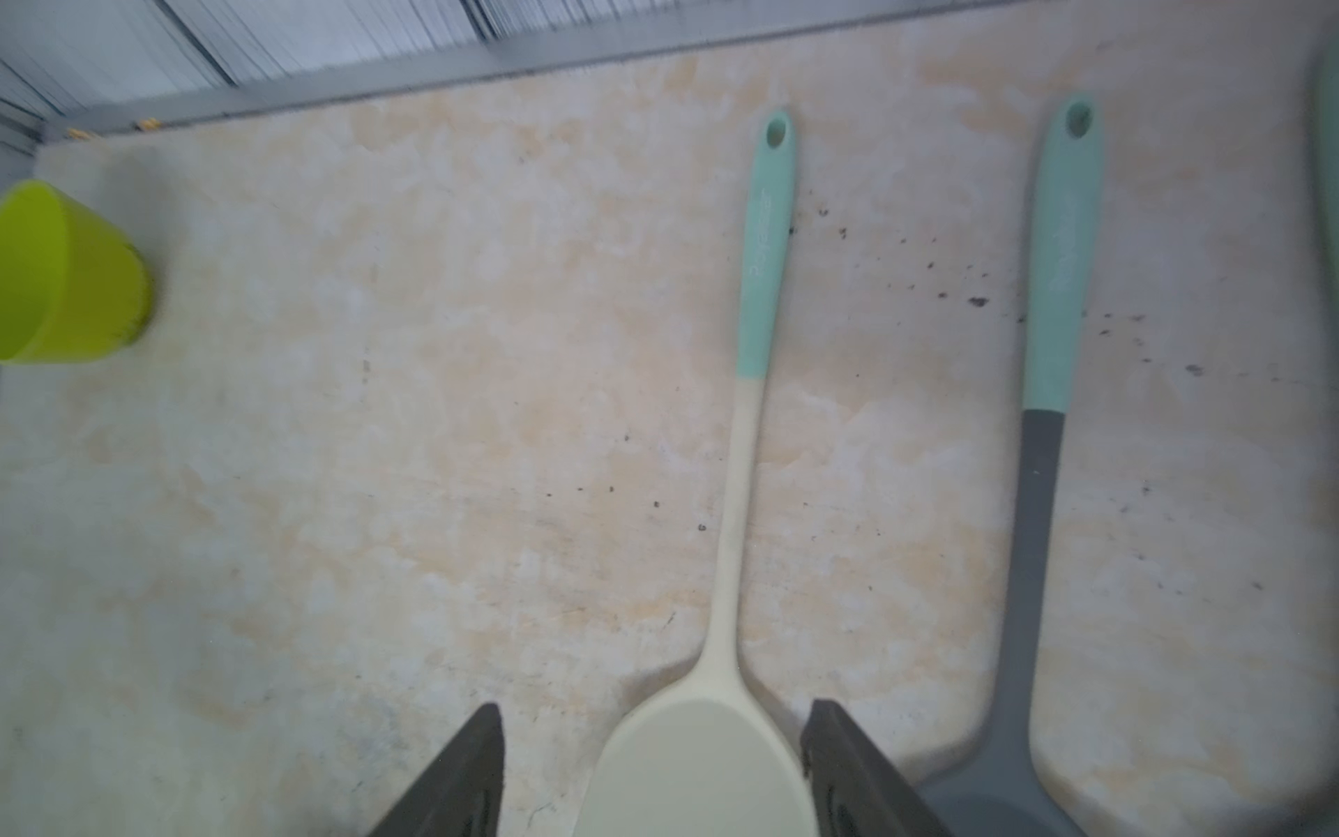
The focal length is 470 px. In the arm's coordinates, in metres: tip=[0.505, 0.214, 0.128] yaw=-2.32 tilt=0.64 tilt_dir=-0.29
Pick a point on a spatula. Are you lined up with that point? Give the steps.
Spatula: pixel (699, 765)
Where the gripper would land if it went straight down: (745, 600)
Error right in the picture ≈ -0.020 m
Error up in the picture ≈ -0.064 m
Picture right, in the arm's axes = (cos(yaw), sin(yaw)) = (cos(-2.32), sin(-2.32)) = (-0.681, -0.732)
Picture up, in the arm's axes = (-sin(yaw), cos(yaw)) = (0.732, -0.681)
Move = error right × picture right + error up × picture up = -0.020 × (-0.681, -0.732) + (-0.064) × (0.732, -0.681) = (-0.033, 0.058) m
New position = tip + move = (0.505, 0.214) + (-0.033, 0.058) = (0.472, 0.272) m
Distance to move = √((-0.033)² + 0.058²) = 0.067 m
Lined up (within 0.02 m)? 0.067 ≥ 0.02, so no
